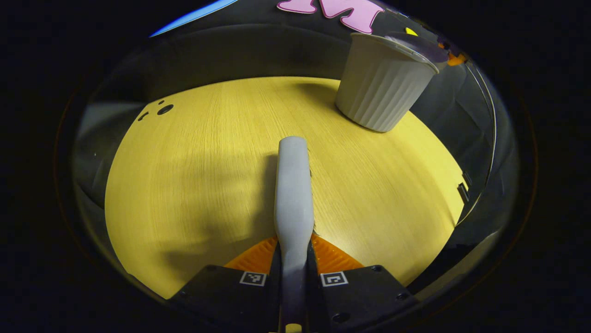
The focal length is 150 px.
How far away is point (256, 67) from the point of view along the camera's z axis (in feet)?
1.068

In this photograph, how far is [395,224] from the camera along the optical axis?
17.7 centimetres

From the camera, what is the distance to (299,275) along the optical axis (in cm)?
8.7

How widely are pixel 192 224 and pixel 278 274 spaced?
137 mm

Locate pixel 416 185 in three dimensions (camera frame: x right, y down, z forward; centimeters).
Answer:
(24.5, 3.7, 22.2)

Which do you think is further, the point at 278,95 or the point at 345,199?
the point at 278,95

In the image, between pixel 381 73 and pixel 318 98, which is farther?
pixel 318 98

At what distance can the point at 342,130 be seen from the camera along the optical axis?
0.913 ft

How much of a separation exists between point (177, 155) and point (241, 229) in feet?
0.570

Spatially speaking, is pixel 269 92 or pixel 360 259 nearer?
pixel 360 259

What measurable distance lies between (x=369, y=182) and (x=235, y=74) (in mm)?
464

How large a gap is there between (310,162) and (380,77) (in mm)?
210

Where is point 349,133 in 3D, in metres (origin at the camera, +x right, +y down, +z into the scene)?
(0.111, -0.081, 0.276)

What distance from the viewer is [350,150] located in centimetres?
25.1

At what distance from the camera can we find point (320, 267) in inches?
3.21

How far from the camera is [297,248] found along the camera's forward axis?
105 mm

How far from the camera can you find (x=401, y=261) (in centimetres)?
13.9
